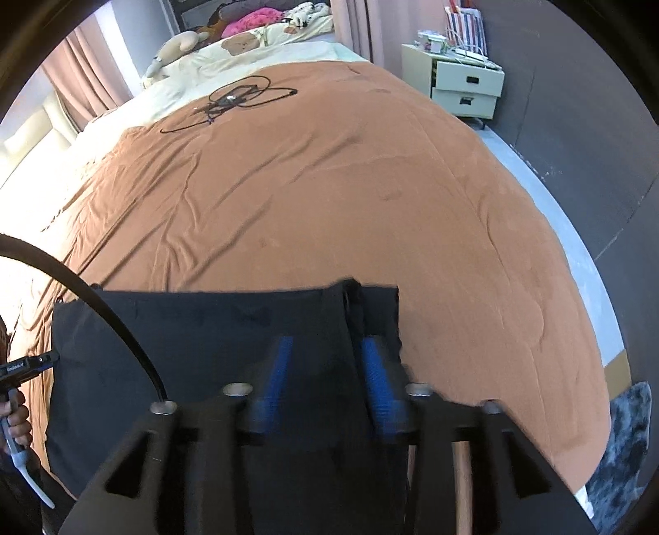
Estimate depth: pixel (232, 426). Give it in cm.
=> 6.1
So how far is pixel (395, 410) from pixel (232, 426), in cm?
=> 4.8
How far from pixel (432, 413) is pixel (215, 406), in cm?
=> 6.6
